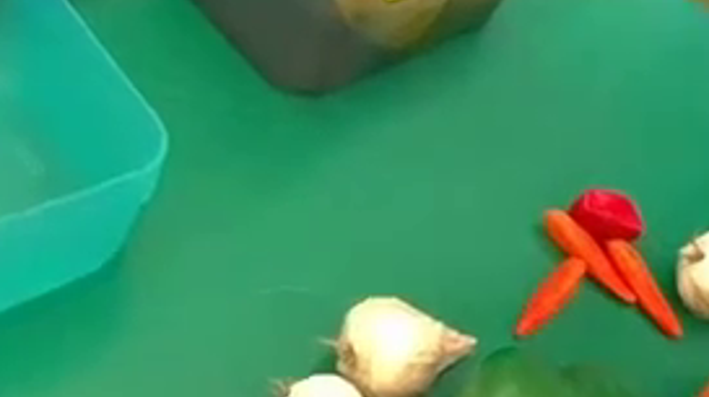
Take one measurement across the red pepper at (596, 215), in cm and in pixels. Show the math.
Physical span ≈ 3.5 cm
Edges: (572, 215), (640, 215)
Apparent span = 640 − 572 = 68 px
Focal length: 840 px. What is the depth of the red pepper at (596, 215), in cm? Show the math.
Depth = focal length × physical span / apparent span = 840 × 3.5 / 68 = 43.2 cm
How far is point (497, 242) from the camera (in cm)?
40.7
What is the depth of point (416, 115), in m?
0.436
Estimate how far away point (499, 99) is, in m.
0.464
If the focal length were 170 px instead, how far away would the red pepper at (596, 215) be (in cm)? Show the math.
Depth = focal length × physical span / apparent span = 170 × 3.5 / 68 = 8.8 cm
